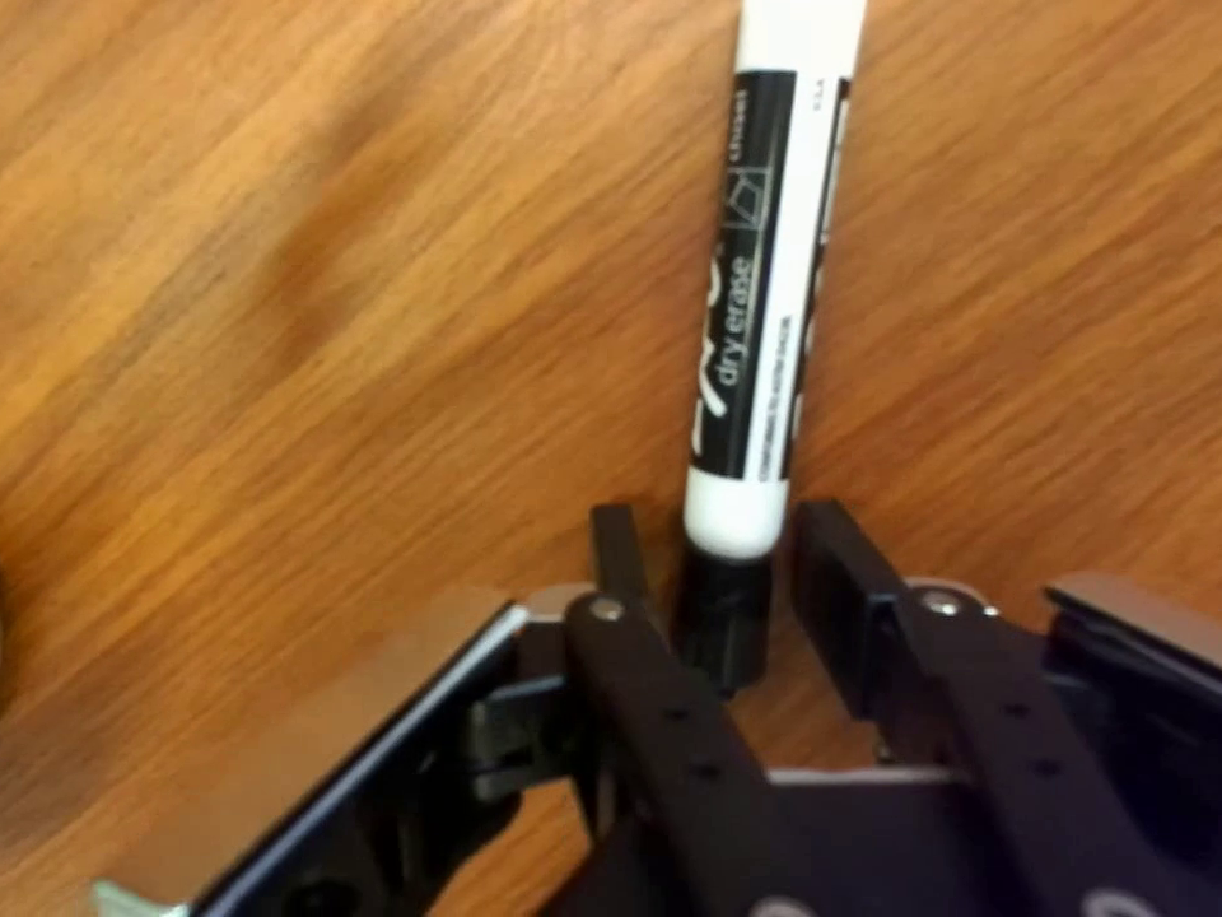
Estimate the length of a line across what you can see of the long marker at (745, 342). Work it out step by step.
Actual size ≈ 1.8 cm
Edges: (703, 337), (807, 351)
Size in the image = √((807 - 703)² + (351 - 337)²) = 105 px
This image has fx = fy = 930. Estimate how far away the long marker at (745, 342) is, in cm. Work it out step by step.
Distance = focal length × actual size / size in the image = 930 × 1.8 / 105 = 15.9 cm
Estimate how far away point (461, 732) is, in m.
0.10
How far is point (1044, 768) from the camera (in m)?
0.09
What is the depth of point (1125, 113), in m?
0.15
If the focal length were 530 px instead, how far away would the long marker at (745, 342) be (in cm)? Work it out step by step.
Distance = focal length × actual size / size in the image = 530 × 1.8 / 105 = 9.1 cm
